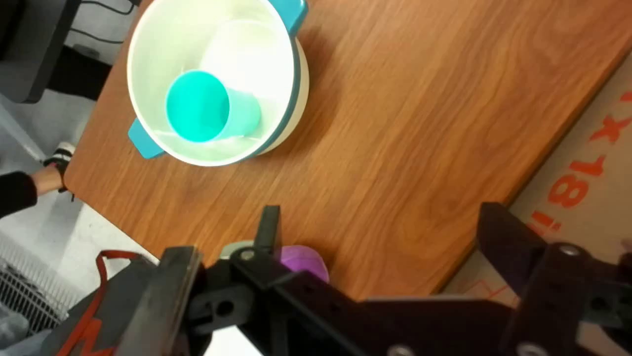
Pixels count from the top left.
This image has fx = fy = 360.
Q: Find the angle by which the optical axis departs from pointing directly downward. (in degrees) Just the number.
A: 15
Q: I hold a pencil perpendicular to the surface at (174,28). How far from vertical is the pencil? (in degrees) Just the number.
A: 75
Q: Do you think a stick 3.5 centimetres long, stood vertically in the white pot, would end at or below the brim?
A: Yes.
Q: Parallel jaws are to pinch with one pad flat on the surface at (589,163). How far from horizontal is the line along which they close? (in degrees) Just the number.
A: 19
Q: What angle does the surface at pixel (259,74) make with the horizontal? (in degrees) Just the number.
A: 6
